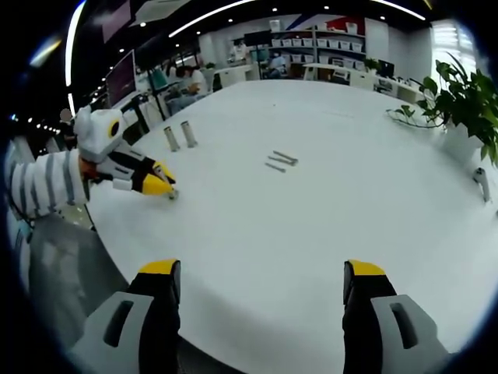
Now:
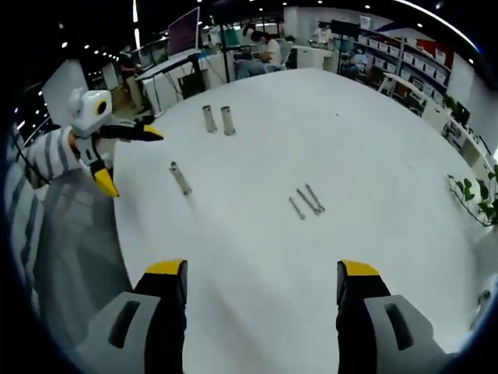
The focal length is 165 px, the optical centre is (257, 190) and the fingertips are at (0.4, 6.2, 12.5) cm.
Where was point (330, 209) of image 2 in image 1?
[301, 159]
